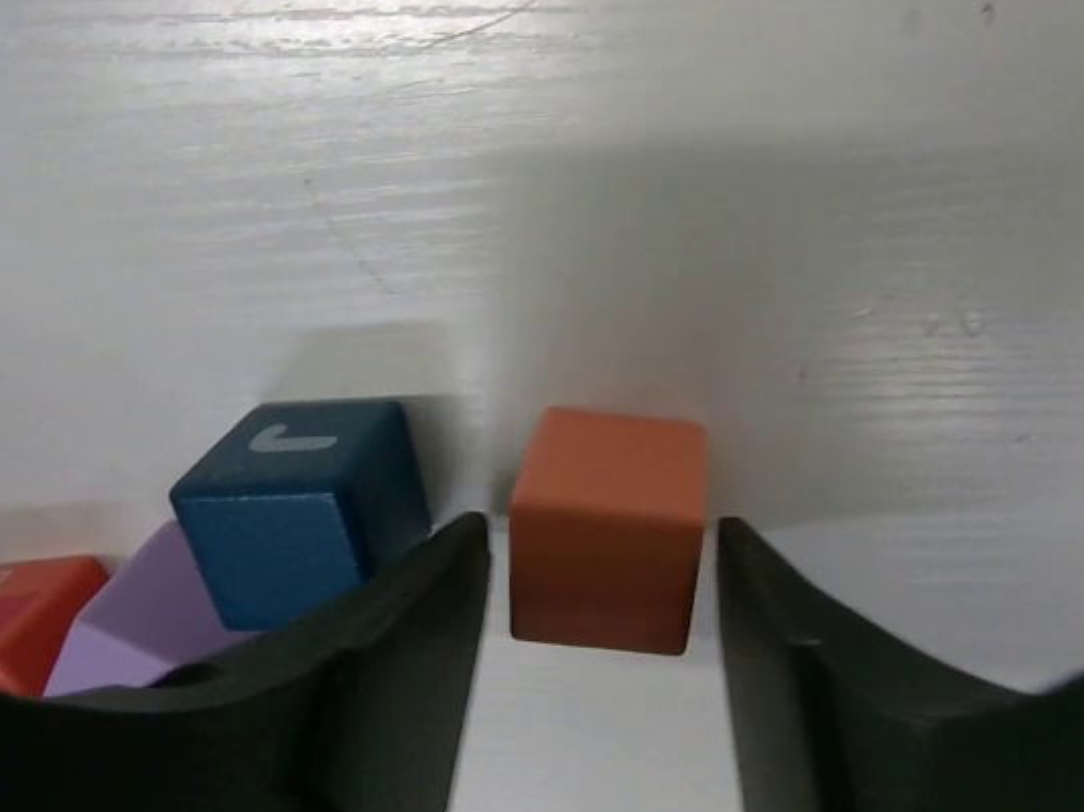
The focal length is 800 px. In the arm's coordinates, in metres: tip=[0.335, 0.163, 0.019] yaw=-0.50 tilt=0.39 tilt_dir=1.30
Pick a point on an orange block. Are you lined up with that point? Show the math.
Orange block: at (610, 528)
Spot straight below the gripper: (599, 532)
Error right in the picture ≈ 0.006 m
Error up in the picture ≈ 0.019 m
Picture right, in the arm's axes = (cos(yaw), sin(yaw)) = (cos(-0.50), sin(-0.50)) = (0.878, -0.479)
Picture up, in the arm's axes = (-sin(yaw), cos(yaw)) = (0.479, 0.878)
Move = error right * picture right + error up * picture up = 0.006 * (0.878, -0.479) + 0.019 * (0.479, 0.878) = (0.014, 0.014) m
Target = tip + move = (0.335, 0.163) + (0.014, 0.014) = (0.349, 0.177) m
Length of the move = sqrt(0.014^2 + 0.014^2) = 0.01980 m
Lined up (within 0.02 m)? 0.01980 < 0.02, so yes
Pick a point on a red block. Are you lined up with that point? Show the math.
Red block: at (15, 622)
Spot straight below the gripper: (599, 532)
Error right in the picture ≈ -0.112 m
Error up in the picture ≈ -0.018 m
Picture right, in the arm's axes = (cos(yaw), sin(yaw)) = (cos(-0.50), sin(-0.50)) = (0.878, -0.479)
Picture up, in the arm's axes = (-sin(yaw), cos(yaw)) = (0.479, 0.878)
Move = error right * picture right + error up * picture up = -0.112 * (0.878, -0.479) + (-0.018) * (0.479, 0.878) = (-0.107, 0.038) m
Target = tip + move = (0.335, 0.163) + (-0.107, 0.038) = (0.228, 0.201) m
Length of the move = sqrt((-0.107)^2 + 0.038^2) = 0.114 m
Lined up (within 0.02 m)? 0.114 >= 0.02, so no
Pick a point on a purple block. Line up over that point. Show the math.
Purple block: at (116, 630)
Spot straight below the gripper: (599, 532)
Error right in the picture ≈ -0.083 m
Error up in the picture ≈ -0.010 m
Picture right, in the arm's axes = (cos(yaw), sin(yaw)) = (cos(-0.50), sin(-0.50)) = (0.878, -0.479)
Picture up, in the arm's axes = (-sin(yaw), cos(yaw)) = (0.479, 0.878)
Move = error right * picture right + error up * picture up = -0.083 * (0.878, -0.479) + (-0.010) * (0.479, 0.878) = (-0.078, 0.031) m
Target = tip + move = (0.335, 0.163) + (-0.078, 0.031) = (0.257, 0.194) m
Length of the move = sqrt((-0.078)^2 + 0.031^2) = 0.084 m
Lined up before the move (within 0.02 m)? 0.084 >= 0.02, so no
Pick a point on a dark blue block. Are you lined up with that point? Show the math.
Dark blue block: at (299, 508)
Spot straight below the gripper: (599, 532)
Error right in the picture ≈ -0.041 m
Error up in the picture ≈ 0.020 m
Picture right, in the arm's axes = (cos(yaw), sin(yaw)) = (cos(-0.50), sin(-0.50)) = (0.878, -0.479)
Picture up, in the arm's axes = (-sin(yaw), cos(yaw)) = (0.479, 0.878)
Move = error right * picture right + error up * picture up = -0.041 * (0.878, -0.479) + 0.020 * (0.479, 0.878) = (-0.026, 0.037) m
Target = tip + move = (0.335, 0.163) + (-0.026, 0.037) = (0.309, 0.200) m
Length of the move = sqrt((-0.026)^2 + 0.037^2) = 0.045 m
Lined up (within 0.02 m)? 0.045 >= 0.02, so no
